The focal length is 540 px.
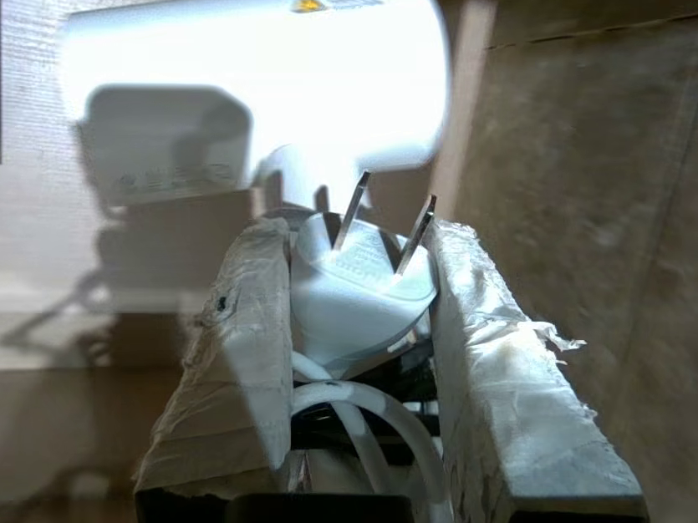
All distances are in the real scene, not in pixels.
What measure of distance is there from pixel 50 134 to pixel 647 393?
0.410 meters

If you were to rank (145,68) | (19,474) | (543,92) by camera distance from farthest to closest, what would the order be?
(543,92)
(19,474)
(145,68)

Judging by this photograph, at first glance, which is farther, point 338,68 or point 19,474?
point 19,474

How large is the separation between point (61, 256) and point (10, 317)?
0.056 metres

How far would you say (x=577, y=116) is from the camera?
1.264ft

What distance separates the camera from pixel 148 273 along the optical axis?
0.392 m

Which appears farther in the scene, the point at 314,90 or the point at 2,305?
the point at 2,305

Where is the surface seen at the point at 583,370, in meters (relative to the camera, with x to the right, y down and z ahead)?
(0.158, 0.074, 0.373)

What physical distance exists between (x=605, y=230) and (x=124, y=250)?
1.087 feet

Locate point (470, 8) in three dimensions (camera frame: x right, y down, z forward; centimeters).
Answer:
(6.9, -14.6, 31.5)

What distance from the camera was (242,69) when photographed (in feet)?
0.523

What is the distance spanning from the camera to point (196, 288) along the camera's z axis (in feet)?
1.346

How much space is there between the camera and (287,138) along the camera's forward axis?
0.167m

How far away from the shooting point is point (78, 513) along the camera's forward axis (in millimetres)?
280

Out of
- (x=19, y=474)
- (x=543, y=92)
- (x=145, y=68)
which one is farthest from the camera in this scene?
(x=543, y=92)

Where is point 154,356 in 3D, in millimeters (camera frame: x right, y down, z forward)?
(-154, 75, 412)

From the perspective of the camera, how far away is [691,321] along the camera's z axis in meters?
0.311

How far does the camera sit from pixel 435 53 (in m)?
0.171

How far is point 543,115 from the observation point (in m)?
0.413

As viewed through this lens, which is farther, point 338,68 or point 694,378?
point 694,378

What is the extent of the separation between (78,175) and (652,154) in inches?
14.49
